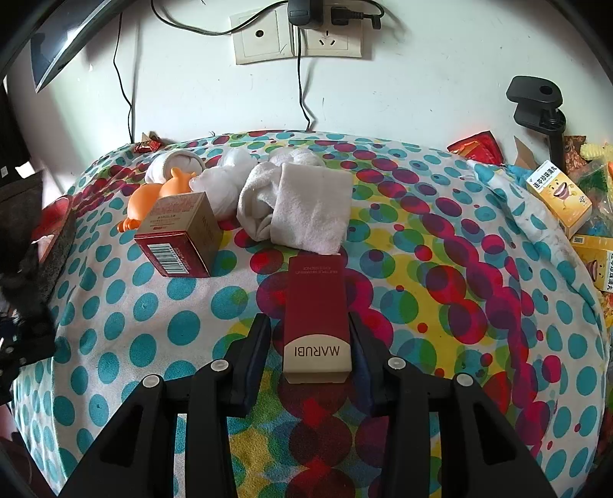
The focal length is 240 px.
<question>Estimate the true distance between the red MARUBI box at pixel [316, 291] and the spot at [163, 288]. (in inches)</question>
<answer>4.7 in</answer>
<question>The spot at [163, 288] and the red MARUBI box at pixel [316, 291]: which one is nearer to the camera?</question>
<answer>the red MARUBI box at pixel [316, 291]</answer>
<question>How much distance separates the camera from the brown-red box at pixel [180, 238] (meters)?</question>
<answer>0.125 m</answer>
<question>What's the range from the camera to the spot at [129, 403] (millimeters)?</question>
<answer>50 mm</answer>
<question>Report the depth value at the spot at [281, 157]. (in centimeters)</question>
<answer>19.6 cm</answer>
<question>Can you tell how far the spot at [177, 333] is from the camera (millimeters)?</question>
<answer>130 mm</answer>
